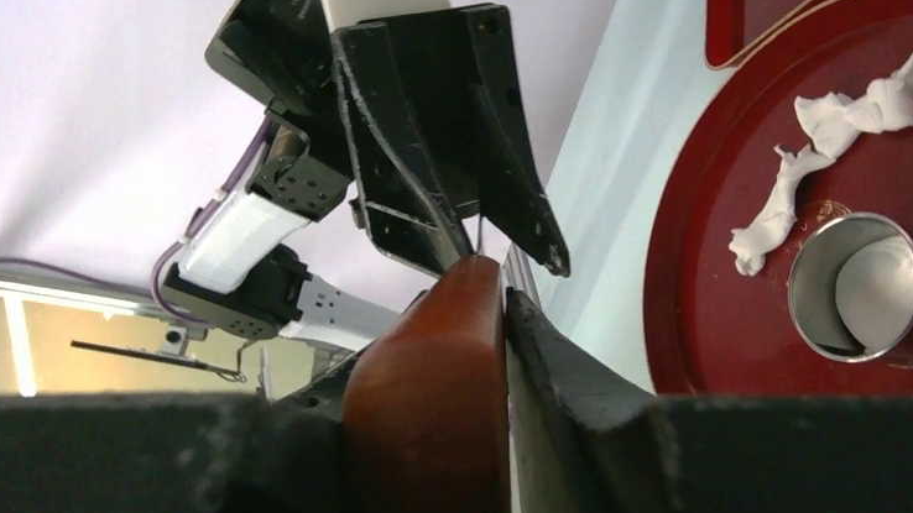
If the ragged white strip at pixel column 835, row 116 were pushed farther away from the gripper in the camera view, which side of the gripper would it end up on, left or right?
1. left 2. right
2
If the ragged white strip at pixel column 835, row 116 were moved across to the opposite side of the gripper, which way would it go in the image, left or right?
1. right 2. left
2
